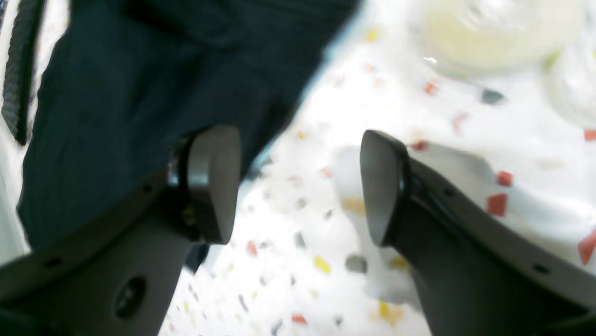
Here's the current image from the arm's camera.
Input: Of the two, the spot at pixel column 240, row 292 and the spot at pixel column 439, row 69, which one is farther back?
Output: spot at pixel column 240, row 292
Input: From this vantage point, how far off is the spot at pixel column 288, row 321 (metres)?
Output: 0.190
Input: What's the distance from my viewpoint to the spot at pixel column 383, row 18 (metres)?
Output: 0.140
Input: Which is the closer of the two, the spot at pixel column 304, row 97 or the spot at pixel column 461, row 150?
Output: spot at pixel column 461, row 150
